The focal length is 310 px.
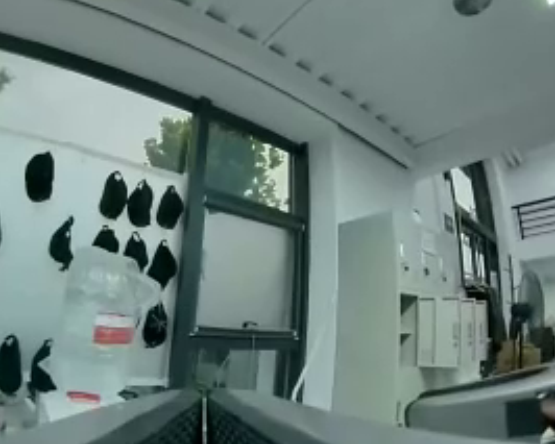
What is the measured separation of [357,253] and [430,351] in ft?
2.391

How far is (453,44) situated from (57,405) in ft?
9.074

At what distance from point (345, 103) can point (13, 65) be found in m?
2.306

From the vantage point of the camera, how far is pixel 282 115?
7.364 ft

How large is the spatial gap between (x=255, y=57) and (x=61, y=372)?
6.505 feet

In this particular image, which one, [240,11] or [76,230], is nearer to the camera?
[76,230]

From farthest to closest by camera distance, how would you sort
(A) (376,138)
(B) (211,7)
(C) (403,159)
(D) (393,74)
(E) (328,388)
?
(C) (403,159) → (A) (376,138) → (D) (393,74) → (E) (328,388) → (B) (211,7)

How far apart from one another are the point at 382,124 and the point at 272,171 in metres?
1.186

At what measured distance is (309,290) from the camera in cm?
218.6

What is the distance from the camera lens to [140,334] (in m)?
1.445

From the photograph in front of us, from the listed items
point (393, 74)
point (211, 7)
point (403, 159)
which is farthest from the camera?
point (403, 159)

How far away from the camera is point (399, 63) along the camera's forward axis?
2100 mm

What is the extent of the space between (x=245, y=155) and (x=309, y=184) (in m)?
0.555

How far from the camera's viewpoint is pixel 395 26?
179.6 cm

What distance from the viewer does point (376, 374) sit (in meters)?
1.670

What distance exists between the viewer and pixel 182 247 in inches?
65.52

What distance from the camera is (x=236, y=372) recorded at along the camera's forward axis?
1.857 m

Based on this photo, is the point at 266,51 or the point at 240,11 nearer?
the point at 240,11

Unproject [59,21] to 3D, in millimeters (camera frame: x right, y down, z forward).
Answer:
(-1096, -1114, 1258)

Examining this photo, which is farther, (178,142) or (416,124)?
(416,124)

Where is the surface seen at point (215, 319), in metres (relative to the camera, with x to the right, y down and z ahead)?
(-0.341, 0.570, 1.740)

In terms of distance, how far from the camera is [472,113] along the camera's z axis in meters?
2.570

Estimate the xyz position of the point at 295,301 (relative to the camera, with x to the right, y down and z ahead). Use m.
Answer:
(0.132, 0.542, 2.152)
